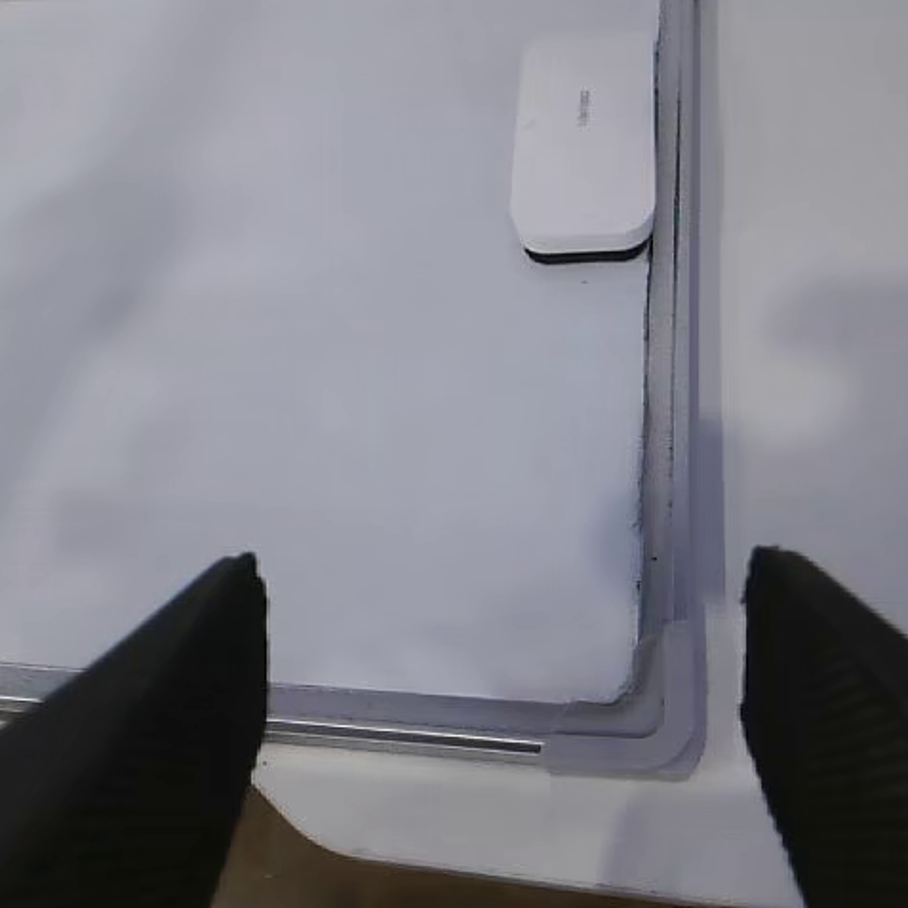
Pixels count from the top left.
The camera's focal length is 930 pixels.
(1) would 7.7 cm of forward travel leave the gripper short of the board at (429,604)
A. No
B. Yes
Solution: B
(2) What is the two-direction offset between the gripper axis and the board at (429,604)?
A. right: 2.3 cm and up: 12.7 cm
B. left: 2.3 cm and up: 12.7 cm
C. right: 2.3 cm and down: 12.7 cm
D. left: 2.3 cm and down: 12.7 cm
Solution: D
